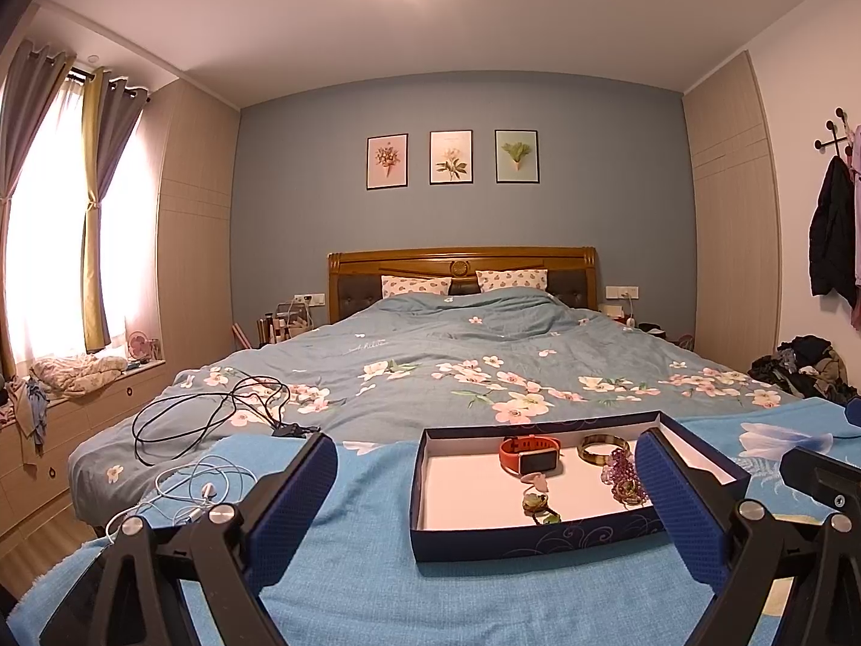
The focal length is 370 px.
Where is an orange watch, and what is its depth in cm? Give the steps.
Position in the image: (522, 455)
Endpoints: (499, 457), (559, 454)
Apparent span = sqrt((559 - 499)^2 + (457 - 454)^2) = 60 px
Actual span: about 6.2 cm
Depth = focal length * actual span / apparent span = 370 * 6.2 / 60 = 38.2 cm
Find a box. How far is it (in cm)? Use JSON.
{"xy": [466, 504], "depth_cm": 31.0}
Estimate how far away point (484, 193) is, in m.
2.391
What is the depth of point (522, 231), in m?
2.432
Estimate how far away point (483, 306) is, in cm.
208.7
